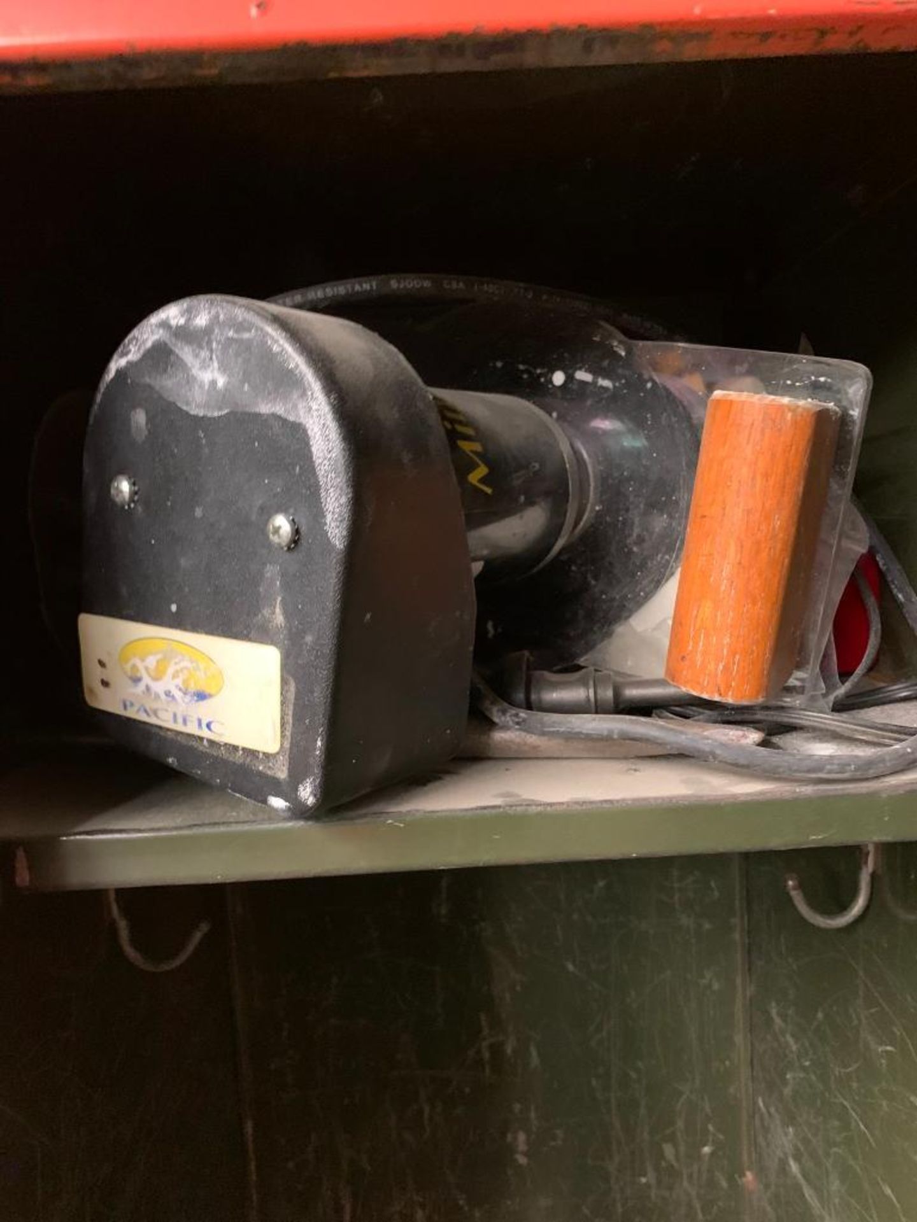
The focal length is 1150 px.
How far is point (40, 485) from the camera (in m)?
0.453
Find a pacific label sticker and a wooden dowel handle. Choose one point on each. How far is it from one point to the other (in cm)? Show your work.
Pacific label sticker: at (183, 681), depth ~ 38.8 cm
Wooden dowel handle: at (751, 545), depth ~ 42.2 cm
Offset in the image plane ~ 20.6 cm
Depth offset = 42.2 - 38.8 = 3.4 cm
Distance = sqrt(offset in the image plane**2 + depth offset**2) = sqrt(20.6**2 + 3.4**2) = 20.9 cm
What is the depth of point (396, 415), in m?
0.363
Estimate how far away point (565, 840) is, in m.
0.398
